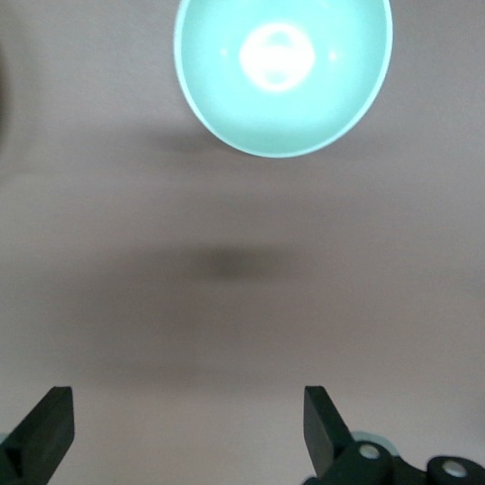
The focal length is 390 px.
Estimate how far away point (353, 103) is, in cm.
26.2
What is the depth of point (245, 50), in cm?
28.3
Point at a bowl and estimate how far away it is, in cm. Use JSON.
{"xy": [282, 72], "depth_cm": 28.8}
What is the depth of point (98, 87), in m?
0.306
